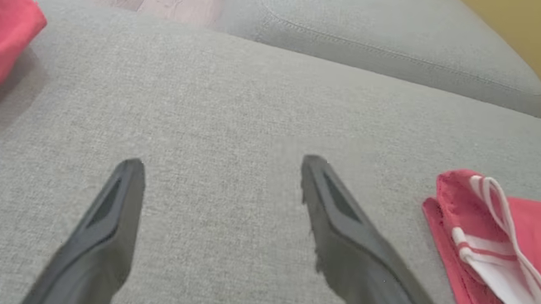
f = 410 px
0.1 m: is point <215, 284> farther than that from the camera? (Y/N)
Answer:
Y.
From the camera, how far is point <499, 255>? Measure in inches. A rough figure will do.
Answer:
Roughly 9 in.
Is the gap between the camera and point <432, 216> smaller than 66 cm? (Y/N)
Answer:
Y.
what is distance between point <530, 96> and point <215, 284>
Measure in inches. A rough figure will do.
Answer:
Roughly 29 in.
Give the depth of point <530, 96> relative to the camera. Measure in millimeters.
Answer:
Roughly 742 mm.
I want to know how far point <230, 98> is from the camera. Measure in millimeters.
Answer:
Roughly 317 mm.
